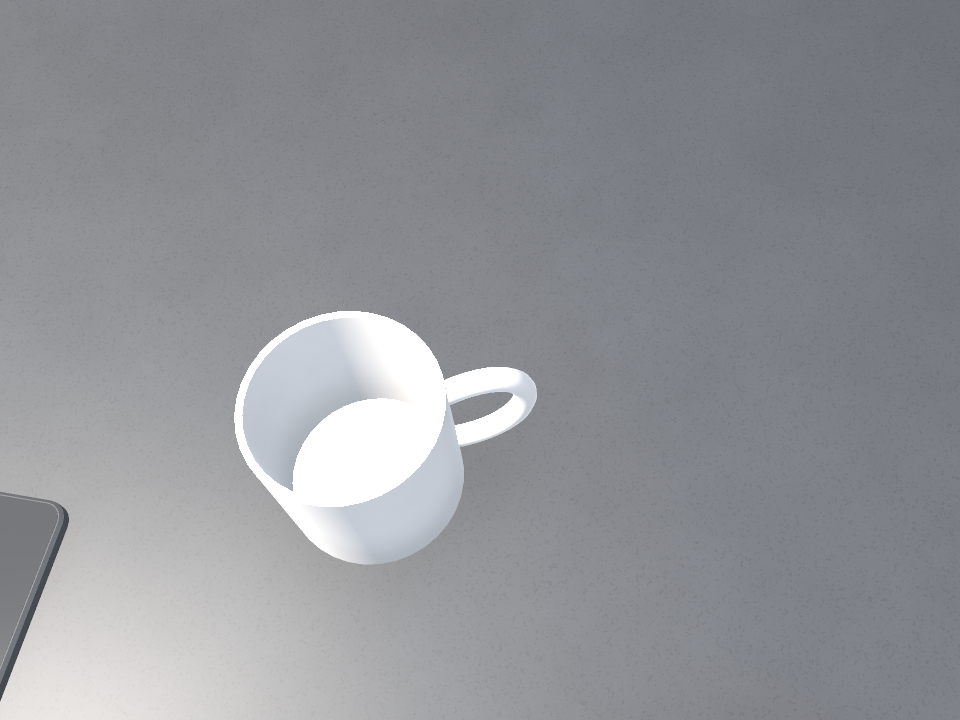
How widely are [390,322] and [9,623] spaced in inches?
8.31

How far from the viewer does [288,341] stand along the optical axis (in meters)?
0.37

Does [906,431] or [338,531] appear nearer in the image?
[338,531]

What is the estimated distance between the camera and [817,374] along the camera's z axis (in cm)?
43.8

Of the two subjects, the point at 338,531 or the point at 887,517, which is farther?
the point at 887,517

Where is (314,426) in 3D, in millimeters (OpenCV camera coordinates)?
(-77, 31, 437)

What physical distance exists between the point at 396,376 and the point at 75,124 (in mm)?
268

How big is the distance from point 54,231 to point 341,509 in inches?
10.62

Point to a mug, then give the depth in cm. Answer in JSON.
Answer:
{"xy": [363, 431], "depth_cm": 43.6}

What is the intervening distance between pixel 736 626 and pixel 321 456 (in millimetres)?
195

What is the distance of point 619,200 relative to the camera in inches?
19.24

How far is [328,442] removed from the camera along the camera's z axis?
0.43 metres

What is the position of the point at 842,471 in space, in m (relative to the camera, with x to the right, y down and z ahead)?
(0.160, 0.049, 0.417)

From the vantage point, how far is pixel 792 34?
1.742 ft

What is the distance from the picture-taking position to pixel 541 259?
0.48 meters

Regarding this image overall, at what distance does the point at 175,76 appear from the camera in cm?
54.8

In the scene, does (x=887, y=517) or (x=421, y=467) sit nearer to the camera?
(x=421, y=467)

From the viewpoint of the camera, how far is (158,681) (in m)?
0.40
